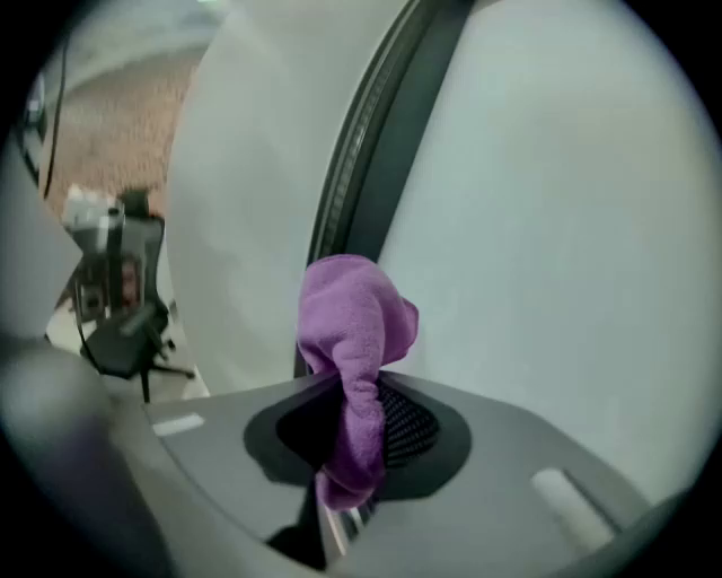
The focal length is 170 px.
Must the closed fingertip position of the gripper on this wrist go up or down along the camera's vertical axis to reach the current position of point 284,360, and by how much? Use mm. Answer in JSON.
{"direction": "down", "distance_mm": 140}

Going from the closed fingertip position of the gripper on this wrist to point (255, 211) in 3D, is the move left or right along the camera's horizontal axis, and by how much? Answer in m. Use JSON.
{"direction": "left", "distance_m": 0.174}

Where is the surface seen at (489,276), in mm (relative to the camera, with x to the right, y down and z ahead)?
(97, -8, 112)

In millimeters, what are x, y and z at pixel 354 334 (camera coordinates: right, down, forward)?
(-4, 27, 91)

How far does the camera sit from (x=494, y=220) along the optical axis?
0.355ft

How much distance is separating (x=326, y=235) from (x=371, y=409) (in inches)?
8.83

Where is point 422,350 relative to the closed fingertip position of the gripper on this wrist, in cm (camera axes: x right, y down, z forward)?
(7.0, 1.4, 5.8)

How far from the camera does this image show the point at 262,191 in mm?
239

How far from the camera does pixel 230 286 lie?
11.32 inches

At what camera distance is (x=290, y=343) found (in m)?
0.381

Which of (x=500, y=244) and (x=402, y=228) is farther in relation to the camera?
(x=402, y=228)

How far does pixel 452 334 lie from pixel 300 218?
281 mm

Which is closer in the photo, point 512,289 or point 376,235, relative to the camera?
point 512,289

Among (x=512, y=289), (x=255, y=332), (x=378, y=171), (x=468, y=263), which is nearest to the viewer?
(x=512, y=289)

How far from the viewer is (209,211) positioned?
0.223 m

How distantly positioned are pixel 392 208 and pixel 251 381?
561 mm

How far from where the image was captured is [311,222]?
0.925 feet

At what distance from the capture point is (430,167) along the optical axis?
0.568ft

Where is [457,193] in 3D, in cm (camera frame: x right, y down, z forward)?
(9.2, -8.9, 14.0)

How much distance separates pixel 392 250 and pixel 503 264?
14.8 cm

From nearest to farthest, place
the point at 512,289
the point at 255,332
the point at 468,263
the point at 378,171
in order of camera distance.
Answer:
the point at 512,289 < the point at 468,263 < the point at 378,171 < the point at 255,332

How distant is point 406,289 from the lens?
0.198 meters

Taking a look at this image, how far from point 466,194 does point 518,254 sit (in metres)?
0.075

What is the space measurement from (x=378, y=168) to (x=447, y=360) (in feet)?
0.802

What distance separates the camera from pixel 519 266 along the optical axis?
91mm

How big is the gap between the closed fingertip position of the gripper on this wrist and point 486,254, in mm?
130

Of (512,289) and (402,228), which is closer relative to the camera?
(512,289)
